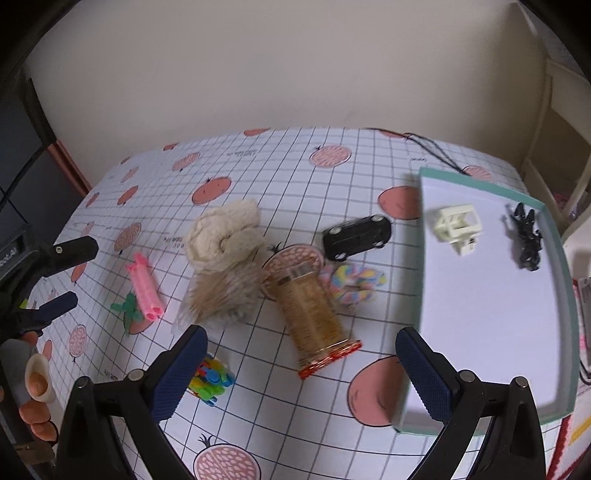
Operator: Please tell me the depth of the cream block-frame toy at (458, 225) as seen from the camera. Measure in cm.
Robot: about 19.8 centimetres
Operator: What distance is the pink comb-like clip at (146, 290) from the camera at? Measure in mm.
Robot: about 221 millimetres
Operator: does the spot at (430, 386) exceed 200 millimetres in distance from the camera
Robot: nope
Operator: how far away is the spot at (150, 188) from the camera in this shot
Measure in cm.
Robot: about 40.0 centimetres
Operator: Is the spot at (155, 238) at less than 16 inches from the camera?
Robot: yep
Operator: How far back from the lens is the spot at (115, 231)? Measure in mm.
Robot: about 346 millimetres
